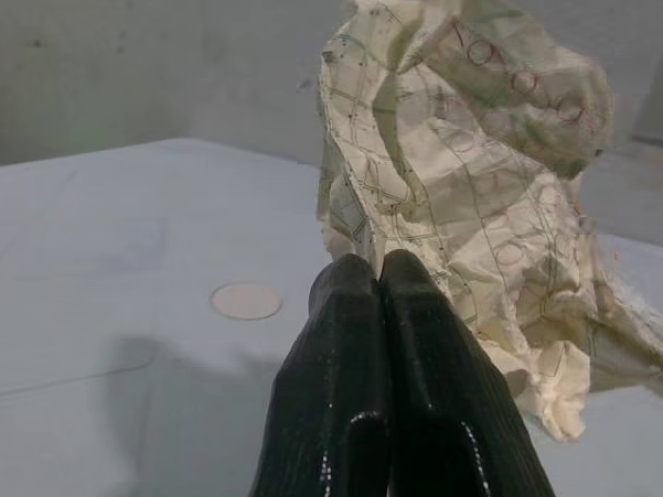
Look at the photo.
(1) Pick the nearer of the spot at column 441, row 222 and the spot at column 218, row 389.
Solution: the spot at column 441, row 222
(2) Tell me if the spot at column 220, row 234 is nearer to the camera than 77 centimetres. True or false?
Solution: true
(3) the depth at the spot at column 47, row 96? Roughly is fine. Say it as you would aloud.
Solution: ninety-two centimetres
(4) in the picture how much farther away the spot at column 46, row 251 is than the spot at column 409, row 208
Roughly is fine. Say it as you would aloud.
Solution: twenty centimetres
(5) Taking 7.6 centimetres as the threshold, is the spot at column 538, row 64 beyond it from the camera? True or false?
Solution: true
